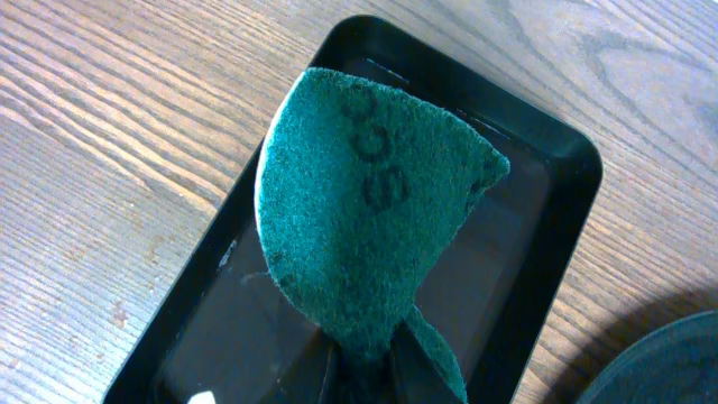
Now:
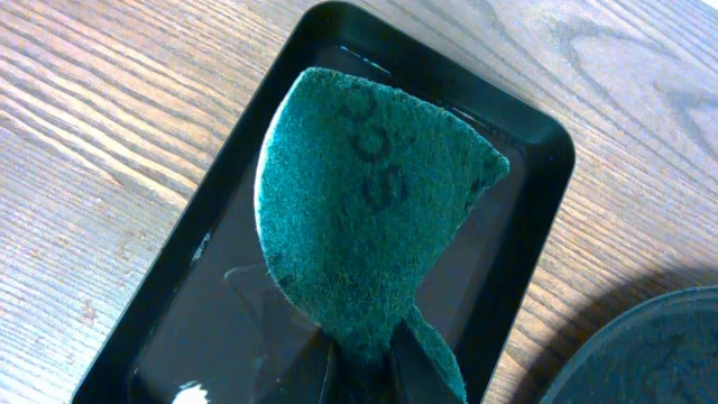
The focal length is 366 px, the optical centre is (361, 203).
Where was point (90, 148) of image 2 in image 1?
[125, 155]
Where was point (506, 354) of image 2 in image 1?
[529, 370]
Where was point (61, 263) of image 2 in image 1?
[95, 265]
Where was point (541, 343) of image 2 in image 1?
[565, 360]
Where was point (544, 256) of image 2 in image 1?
[569, 271]
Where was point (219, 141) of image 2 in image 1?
[247, 151]
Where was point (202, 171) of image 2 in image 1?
[230, 179]
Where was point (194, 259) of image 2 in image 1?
[221, 265]
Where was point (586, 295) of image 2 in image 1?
[611, 312]
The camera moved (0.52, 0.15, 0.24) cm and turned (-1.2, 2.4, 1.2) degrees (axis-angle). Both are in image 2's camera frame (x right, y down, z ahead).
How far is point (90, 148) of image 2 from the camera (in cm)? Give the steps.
In image 1: (125, 155)
Lens distortion: small
Corrected for the turn = (125, 155) rotated by (1.2, -2.4, -1.2) degrees = (101, 151)
Disparity in x = 101 - 90 = 11 px
Pixels from centre = 101 - 361 = -260 px
Depth = (focal length * move right - pixels from centre * move ahead) / disparity = (366 * 0.52 - (-260) * 0.24) / 11 = (190.32 - (-62.4)) / 11 = 252.72 / 11 = 23.0 cm
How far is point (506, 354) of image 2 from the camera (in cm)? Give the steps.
In image 1: (529, 370)
Lens distortion: small
Corrected for the turn = (529, 370) rotated by (1.2, -2.4, -1.2) degrees = (513, 355)
Disparity in x = 513 - 506 = 7 px, too small to triangulate
Depth ~ 24.4 cm
